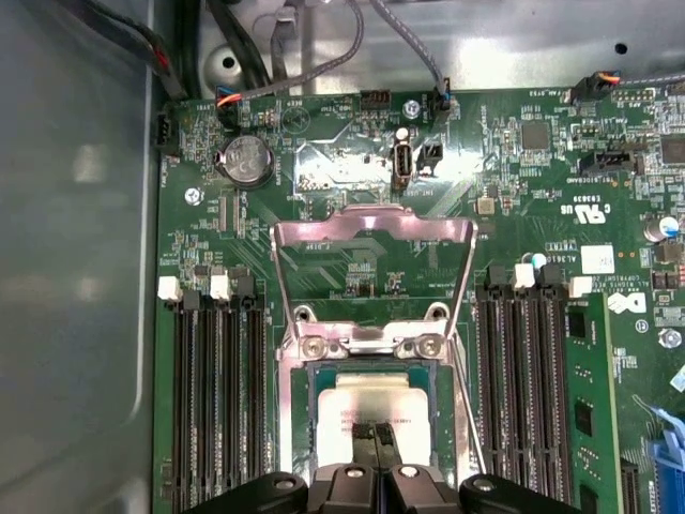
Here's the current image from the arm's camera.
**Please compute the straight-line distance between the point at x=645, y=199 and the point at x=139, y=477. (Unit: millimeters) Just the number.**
236

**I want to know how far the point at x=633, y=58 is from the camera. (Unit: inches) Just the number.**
7.6

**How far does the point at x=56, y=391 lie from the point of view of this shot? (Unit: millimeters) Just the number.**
124

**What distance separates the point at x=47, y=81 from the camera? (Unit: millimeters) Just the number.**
122

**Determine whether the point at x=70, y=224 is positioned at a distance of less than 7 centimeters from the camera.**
No

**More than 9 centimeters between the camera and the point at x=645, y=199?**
Yes

